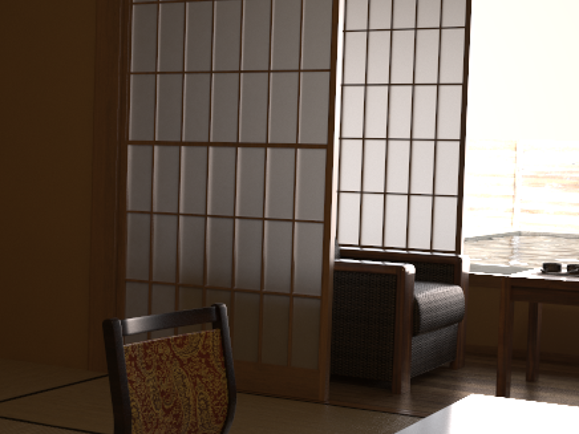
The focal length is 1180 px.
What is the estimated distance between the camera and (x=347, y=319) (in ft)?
16.2

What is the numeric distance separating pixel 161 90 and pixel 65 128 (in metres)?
3.79

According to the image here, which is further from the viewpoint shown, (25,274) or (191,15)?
(191,15)

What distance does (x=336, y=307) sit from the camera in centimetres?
496

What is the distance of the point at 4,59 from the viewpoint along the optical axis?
5255 millimetres

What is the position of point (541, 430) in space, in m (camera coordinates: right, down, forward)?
(0.55, 0.47, 2.61)

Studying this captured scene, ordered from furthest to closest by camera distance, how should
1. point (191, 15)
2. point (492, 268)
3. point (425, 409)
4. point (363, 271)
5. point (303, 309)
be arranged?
point (191, 15) → point (303, 309) → point (492, 268) → point (363, 271) → point (425, 409)

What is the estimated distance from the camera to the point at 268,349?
7716mm

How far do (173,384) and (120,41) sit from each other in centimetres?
239

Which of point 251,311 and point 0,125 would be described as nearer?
point 0,125

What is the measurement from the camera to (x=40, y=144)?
5.18m

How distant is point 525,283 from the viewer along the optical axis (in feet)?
15.8

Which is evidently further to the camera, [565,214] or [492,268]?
[565,214]

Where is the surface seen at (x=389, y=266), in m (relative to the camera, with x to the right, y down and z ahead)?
(0.41, 0.20, 4.85)

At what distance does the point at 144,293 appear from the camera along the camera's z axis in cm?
877

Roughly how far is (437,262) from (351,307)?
77 cm

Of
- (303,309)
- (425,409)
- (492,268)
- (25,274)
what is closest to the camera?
(425,409)

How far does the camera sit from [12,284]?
207 inches

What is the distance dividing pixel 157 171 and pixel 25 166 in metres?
3.58

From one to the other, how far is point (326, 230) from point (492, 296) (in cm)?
172

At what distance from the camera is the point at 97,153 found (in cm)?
503

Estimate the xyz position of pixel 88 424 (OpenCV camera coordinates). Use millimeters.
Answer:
(-699, 721, 4045)

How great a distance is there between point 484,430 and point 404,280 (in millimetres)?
2258
